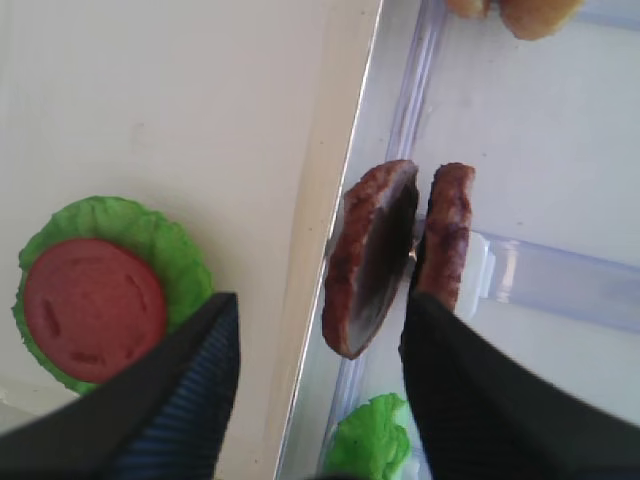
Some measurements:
The distance between the lens and the spot at pixel (x=478, y=441) is 7cm.
Between the spot at pixel (x=103, y=343) and the spot at pixel (x=429, y=237), the one more in the foreground is the spot at pixel (x=429, y=237).
Taking depth into account, the spot at pixel (x=322, y=196) and the spot at pixel (x=584, y=264) are 14cm apart.
The spot at pixel (x=482, y=140) is at a depth of 26cm.
The spot at pixel (x=482, y=140) and the spot at pixel (x=66, y=219) are 23cm apart.
The distance between the camera and the spot at pixel (x=584, y=264) comes out to 25cm.
